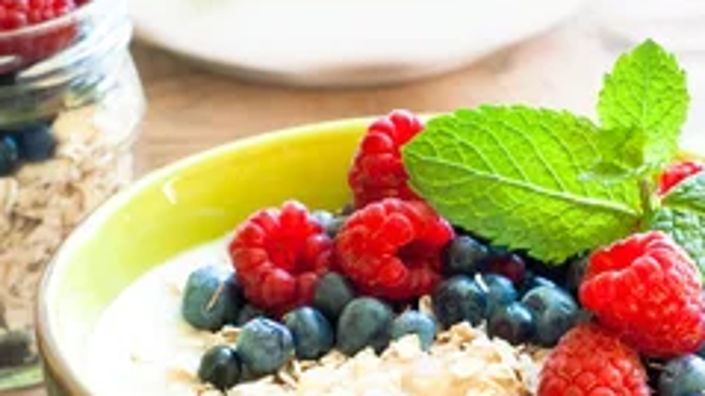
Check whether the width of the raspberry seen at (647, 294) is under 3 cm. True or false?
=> true
